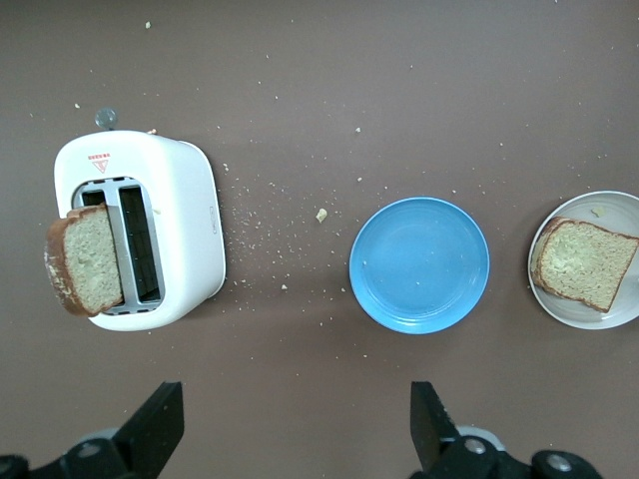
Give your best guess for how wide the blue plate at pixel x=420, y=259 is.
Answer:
approx. 19.7 cm
